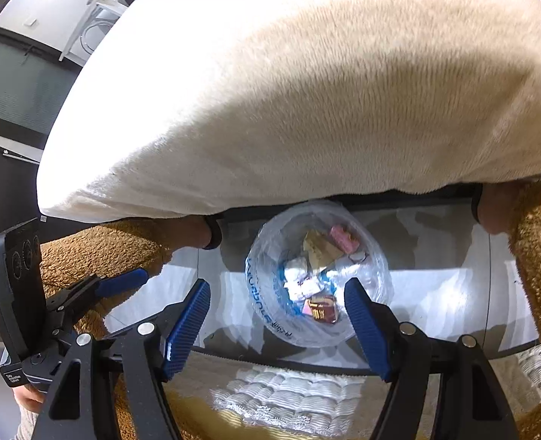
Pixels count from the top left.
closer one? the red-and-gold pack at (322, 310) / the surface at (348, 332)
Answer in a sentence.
Of the red-and-gold pack at (322, 310) and the surface at (348, 332), the one in front from the camera's view is the surface at (348, 332).

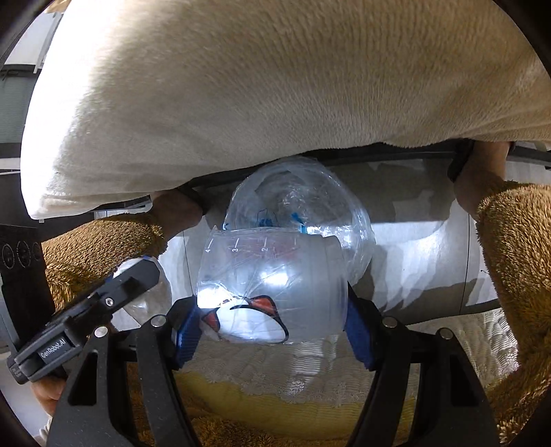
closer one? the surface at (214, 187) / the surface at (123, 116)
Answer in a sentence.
Of the surface at (214, 187) and the surface at (123, 116), the one in front from the camera's view is the surface at (123, 116).

